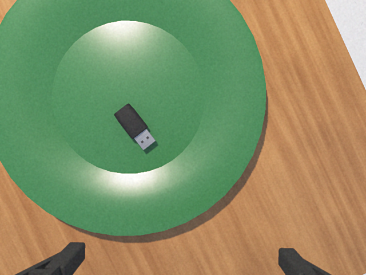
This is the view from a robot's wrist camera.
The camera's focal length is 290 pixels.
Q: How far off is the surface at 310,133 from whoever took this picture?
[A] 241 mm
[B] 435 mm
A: [A] 241 mm
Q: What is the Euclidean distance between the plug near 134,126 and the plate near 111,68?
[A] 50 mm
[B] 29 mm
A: [A] 50 mm
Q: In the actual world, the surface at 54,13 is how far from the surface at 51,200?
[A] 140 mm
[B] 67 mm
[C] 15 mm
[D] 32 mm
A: [A] 140 mm
